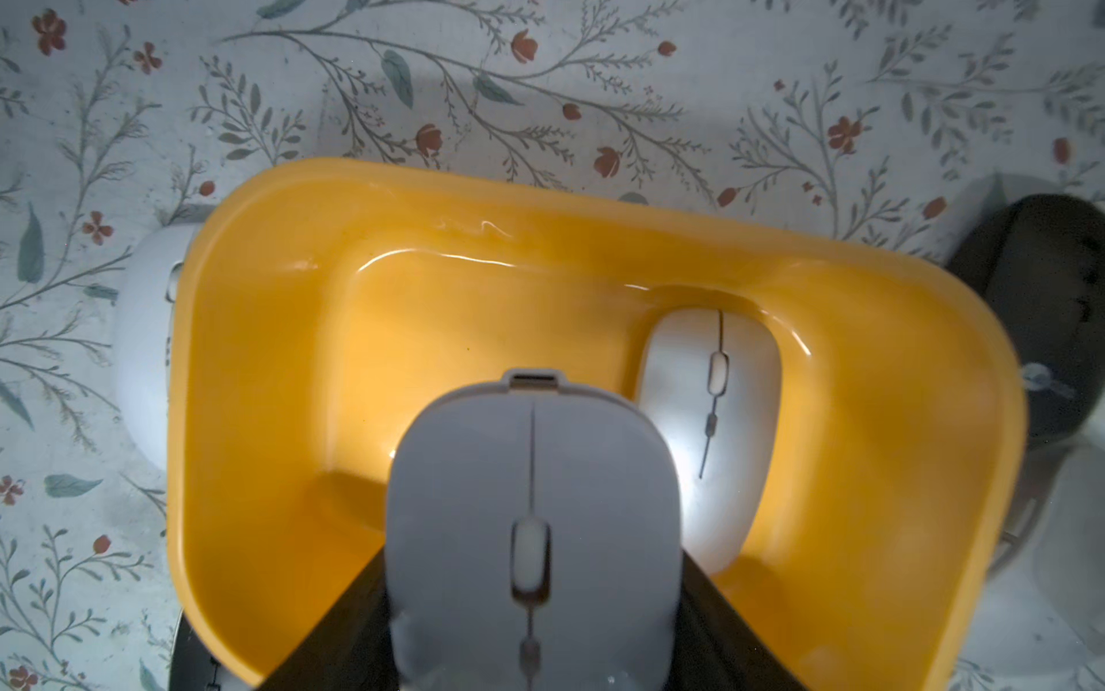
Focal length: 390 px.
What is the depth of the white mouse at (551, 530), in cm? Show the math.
Actual size: about 5.3 cm
Endpoints: (386, 530), (679, 530)
Apparent size = 679 - 386 = 293 px
Depth = focal length * actual size / apparent size = 390 * 5.3 / 293 = 7.1 cm
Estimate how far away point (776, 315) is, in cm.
16.3
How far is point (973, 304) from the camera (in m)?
0.104
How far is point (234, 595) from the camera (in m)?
0.136
